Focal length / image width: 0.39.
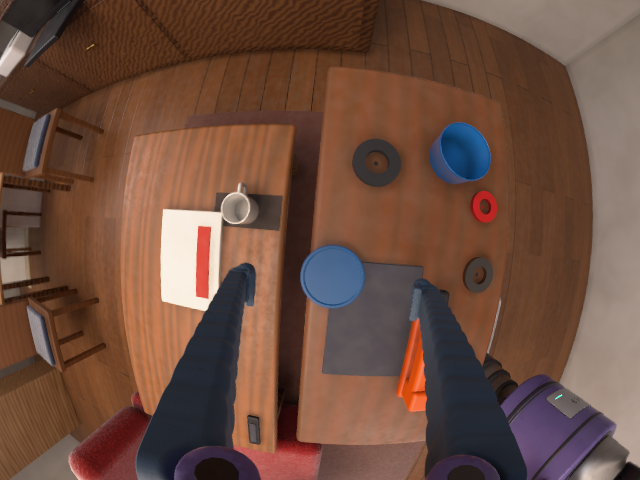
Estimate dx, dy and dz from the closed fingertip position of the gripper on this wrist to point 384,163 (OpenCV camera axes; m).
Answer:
(0.096, -0.195, 0.108)

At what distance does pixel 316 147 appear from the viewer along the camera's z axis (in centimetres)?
117.3

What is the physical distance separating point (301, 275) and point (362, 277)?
0.102m

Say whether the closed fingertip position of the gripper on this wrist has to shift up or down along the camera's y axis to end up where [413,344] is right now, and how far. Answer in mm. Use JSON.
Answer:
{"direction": "down", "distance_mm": 124}

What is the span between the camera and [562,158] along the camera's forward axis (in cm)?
110.6

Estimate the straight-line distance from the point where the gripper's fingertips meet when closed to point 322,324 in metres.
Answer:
0.150

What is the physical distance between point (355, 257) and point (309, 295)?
10.0cm

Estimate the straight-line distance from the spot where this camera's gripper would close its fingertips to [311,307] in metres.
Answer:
0.137

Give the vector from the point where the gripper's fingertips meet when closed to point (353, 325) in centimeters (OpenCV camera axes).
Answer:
(4.2, 8.7, 11.3)

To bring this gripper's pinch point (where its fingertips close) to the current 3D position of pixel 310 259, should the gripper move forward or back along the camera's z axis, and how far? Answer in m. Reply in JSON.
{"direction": "forward", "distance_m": 0.111}

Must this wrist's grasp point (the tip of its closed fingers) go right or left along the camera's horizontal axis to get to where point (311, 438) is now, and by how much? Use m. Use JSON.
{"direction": "left", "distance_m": 0.035}

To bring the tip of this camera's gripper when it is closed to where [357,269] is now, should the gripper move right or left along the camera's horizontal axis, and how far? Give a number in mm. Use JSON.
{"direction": "right", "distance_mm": 46}

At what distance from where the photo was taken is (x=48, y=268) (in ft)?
4.283

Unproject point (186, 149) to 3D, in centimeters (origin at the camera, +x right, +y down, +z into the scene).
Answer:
(-48.4, -32.8, 76.3)

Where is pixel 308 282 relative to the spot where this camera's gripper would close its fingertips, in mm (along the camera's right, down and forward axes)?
(-36, 9, 113)

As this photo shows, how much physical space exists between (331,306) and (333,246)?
4.02 inches

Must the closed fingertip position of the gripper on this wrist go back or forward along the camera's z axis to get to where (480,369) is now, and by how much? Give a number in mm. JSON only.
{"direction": "back", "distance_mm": 214}

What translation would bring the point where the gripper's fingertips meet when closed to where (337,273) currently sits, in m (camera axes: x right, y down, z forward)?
(0.013, -0.006, 0.110)

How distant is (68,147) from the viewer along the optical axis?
1258mm

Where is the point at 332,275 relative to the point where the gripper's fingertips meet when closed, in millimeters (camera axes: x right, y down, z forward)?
(4, -3, 111)
